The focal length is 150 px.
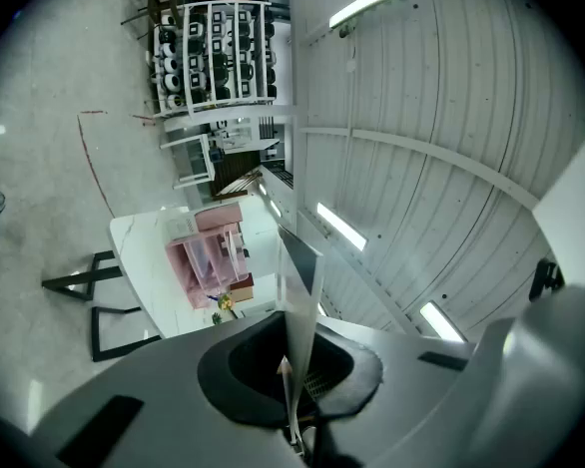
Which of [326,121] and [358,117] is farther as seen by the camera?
[326,121]

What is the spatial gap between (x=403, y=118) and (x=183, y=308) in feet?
8.02

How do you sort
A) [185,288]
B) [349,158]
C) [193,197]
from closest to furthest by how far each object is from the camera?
[185,288]
[349,158]
[193,197]

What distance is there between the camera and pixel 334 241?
9.994 feet

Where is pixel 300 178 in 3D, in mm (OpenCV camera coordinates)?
(220, -1407, 3668)

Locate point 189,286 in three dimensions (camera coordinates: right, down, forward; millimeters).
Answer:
(-469, 241, 579)

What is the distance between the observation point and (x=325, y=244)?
3603 millimetres

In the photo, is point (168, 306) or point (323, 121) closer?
point (168, 306)

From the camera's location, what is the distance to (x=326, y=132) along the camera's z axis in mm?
2242

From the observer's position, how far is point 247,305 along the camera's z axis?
4415mm

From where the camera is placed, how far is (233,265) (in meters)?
0.66

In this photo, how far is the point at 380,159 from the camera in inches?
68.05

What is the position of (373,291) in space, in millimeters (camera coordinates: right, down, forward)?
(1293, 908, 2150)

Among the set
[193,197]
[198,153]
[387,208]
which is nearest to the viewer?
[387,208]

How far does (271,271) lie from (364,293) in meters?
2.37

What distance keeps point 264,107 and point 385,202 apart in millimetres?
2813

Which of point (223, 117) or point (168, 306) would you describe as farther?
point (223, 117)

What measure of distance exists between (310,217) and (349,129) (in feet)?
7.49

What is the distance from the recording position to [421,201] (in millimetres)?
1388

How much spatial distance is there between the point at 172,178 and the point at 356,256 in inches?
145.97

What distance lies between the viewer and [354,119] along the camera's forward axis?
184.7cm

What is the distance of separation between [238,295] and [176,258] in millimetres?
3604

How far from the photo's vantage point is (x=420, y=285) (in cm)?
154.7
